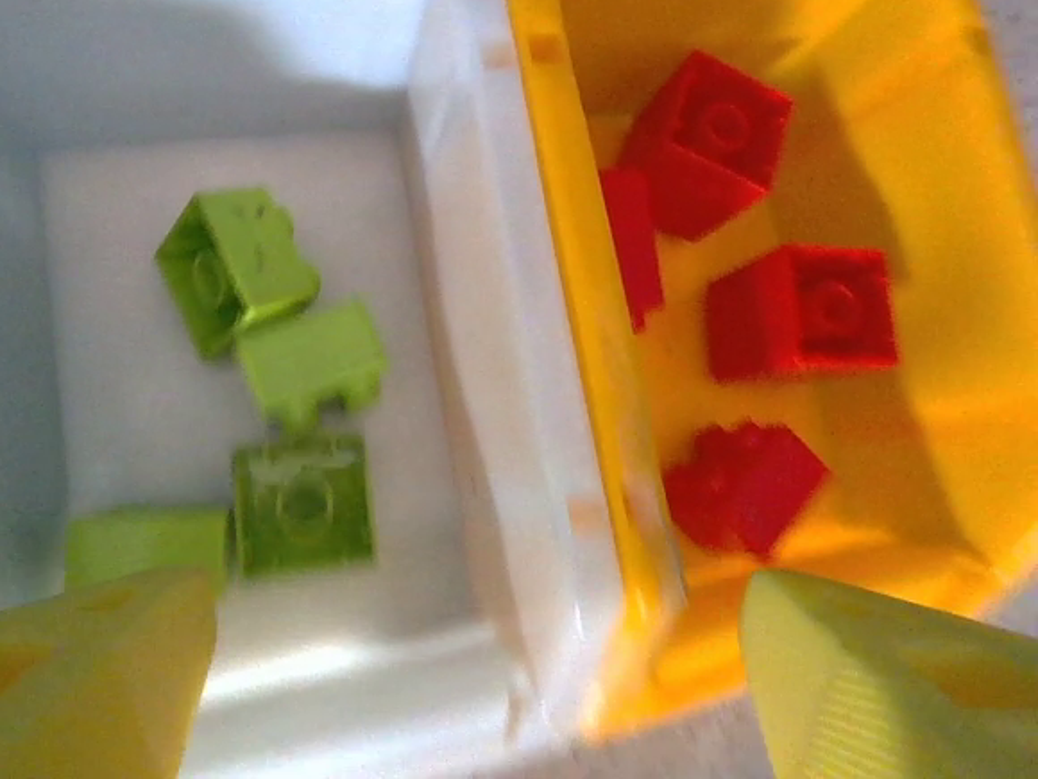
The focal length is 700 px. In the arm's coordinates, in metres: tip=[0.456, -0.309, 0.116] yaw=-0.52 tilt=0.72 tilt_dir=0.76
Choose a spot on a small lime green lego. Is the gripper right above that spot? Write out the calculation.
Small lime green lego: at (299, 491)
Going straight down, the gripper lands at: (387, 551)
Offset right in the image ≈ -0.024 m
Offset up in the image ≈ 0.015 m
Image right, in the arm's axes = (cos(yaw), sin(yaw)) = (cos(-0.52), sin(-0.52)) = (0.868, -0.497)
Image up, in the arm's axes = (-sin(yaw), cos(yaw)) = (0.497, 0.868)
Move = offset right × image right + offset up × image up = -0.024 × (0.868, -0.497) + 0.015 × (0.497, 0.868) = (-0.013, 0.025) m
Goal = tip + move = (0.456, -0.309) + (-0.013, 0.025) = (0.443, -0.284) m
Distance to move = √((-0.013)² + 0.025²) = 0.028 m
Lined up (within 0.02 m)? 0.028 ≥ 0.02, so no
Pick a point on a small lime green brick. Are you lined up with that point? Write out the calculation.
Small lime green brick: at (126, 541)
Going straight down, the gripper lands at: (387, 551)
Offset right in the image ≈ -0.059 m
Offset up in the image ≈ 0.004 m
Image right, in the arm's axes = (cos(yaw), sin(yaw)) = (cos(-0.52), sin(-0.52)) = (0.868, -0.497)
Image up, in the arm's axes = (-sin(yaw), cos(yaw)) = (0.497, 0.868)
Move = offset right × image right + offset up × image up = -0.059 × (0.868, -0.497) + 0.004 × (0.497, 0.868) = (-0.049, 0.033) m
Goal = tip + move = (0.456, -0.309) + (-0.049, 0.033) = (0.407, -0.276) m
Distance to move = √((-0.049)² + 0.033²) = 0.059 m
Lined up (within 0.02 m)? 0.059 ≥ 0.02, so no
